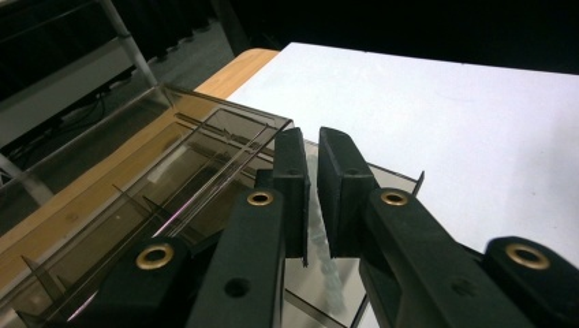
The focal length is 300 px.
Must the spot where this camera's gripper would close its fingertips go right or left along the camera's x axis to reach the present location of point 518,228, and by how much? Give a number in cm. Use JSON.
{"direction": "right", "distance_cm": 15.6}

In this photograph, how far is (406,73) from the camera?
37.4 centimetres

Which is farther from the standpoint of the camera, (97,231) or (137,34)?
(137,34)

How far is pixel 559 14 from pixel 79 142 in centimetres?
71.8

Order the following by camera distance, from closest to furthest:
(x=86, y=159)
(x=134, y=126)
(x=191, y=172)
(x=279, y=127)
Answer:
(x=279, y=127), (x=86, y=159), (x=134, y=126), (x=191, y=172)

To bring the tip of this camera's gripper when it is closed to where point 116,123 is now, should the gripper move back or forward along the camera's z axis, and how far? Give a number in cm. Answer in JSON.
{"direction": "forward", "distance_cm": 11.7}

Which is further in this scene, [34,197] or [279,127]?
[34,197]

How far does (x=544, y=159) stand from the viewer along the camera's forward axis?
24.9 centimetres

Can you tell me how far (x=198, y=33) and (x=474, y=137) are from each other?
261.9 cm

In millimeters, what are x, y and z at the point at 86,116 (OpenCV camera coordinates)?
(-1261, -295, 1829)

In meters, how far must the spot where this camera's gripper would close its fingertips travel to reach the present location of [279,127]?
0.071

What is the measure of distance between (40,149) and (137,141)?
74.92 inches

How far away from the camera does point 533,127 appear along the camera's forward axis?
275mm

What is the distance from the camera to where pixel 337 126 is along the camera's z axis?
1.072ft

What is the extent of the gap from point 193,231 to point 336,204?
85mm

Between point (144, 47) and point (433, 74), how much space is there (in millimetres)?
2202

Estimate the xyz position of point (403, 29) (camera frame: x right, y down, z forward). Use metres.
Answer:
(0.271, -0.321, 0.701)

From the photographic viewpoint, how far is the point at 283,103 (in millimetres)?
377

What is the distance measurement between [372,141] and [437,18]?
0.503 metres

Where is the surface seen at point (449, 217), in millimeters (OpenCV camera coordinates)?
(125, 42, 229)

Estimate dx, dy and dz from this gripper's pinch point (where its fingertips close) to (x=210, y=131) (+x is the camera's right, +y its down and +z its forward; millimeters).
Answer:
(-72, -28, 124)

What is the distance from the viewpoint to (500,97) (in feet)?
1.020

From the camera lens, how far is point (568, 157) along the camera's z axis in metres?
0.246

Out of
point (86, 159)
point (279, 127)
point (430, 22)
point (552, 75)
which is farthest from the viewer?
point (430, 22)

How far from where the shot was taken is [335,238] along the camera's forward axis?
8.7cm

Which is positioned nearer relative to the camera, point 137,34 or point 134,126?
point 134,126

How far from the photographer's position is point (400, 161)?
276mm
